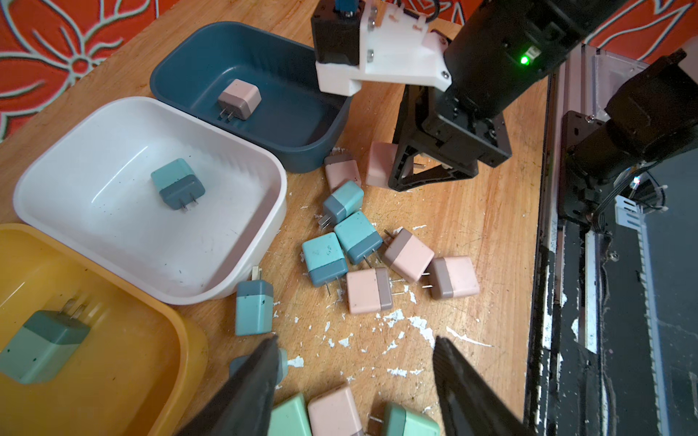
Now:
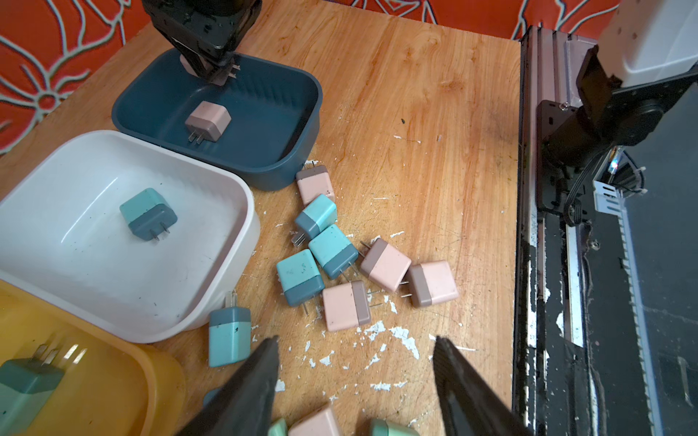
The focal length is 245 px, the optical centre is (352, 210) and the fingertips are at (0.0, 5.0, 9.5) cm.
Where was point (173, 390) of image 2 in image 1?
[198, 354]
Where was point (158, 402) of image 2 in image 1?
[188, 362]
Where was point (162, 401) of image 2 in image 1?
[191, 362]
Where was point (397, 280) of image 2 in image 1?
[420, 270]
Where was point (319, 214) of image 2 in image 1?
[347, 199]
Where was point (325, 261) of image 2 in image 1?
[350, 246]
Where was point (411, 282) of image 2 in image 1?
[433, 273]
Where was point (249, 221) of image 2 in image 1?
[282, 198]
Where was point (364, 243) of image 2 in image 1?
[387, 232]
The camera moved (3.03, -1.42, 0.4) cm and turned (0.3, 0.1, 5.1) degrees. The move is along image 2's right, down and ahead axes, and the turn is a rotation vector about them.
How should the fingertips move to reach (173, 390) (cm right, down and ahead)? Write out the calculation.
Same point in image 1: (198, 354)
Lens distortion: small
Without the rotation = (198, 354) rotated by (-0.3, -0.1, -5.1) degrees = (210, 369)
Parallax in x = 210 − 173 = 37 px
Pixels from centre = 210 − 352 = -142 px
Depth = (focal length × move right − pixels from centre × move ahead) ÷ parallax = (245 × 3.03 − (-142) × 0.4) ÷ 37 = (742.35 − (-56.8)) ÷ 37 = 799.15 ÷ 37 = 21.6 cm
Right of the camera ≈ -15.9 cm
Down from the camera ≈ 14.9 cm
Offset = (right, down, depth) − fingertips = (-15.9, 14.9, 21.6) − (0.0, 5.0, 9.5) = (-15.9, 9.9, 12.1) cm
Between the fingers? no
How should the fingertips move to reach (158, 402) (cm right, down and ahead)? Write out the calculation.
Same point in image 1: (188, 362)
Lens distortion: small
Without the rotation = (188, 362) rotated by (-0.3, -0.1, -5.1) degrees = (201, 378)
Parallax in x = 201 − 158 = 43 px
Pixels from centre = 201 − 352 = -151 px
Depth = (focal length × move right − pixels from centre × move ahead) ÷ parallax = (245 × 3.03 − (-151) × 0.4) ÷ 43 = (742.35 − (-60.4)) ÷ 43 = 802.75 ÷ 43 = 18.7 cm
Right of the camera ≈ -14.9 cm
Down from the camera ≈ 13.8 cm
Offset = (right, down, depth) − fingertips = (-14.9, 13.8, 18.7) − (0.0, 5.0, 9.5) = (-14.9, 8.8, 9.2) cm
Between the fingers? no
